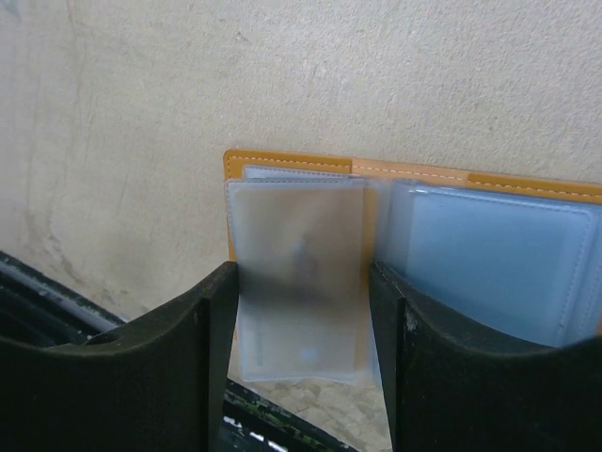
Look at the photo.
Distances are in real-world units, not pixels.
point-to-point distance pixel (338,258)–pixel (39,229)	0.232 m
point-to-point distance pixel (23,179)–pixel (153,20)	0.161 m
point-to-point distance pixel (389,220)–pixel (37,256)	0.269 m
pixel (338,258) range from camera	0.145 m
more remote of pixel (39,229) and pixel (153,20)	Pixel (39,229)
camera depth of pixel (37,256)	0.272 m
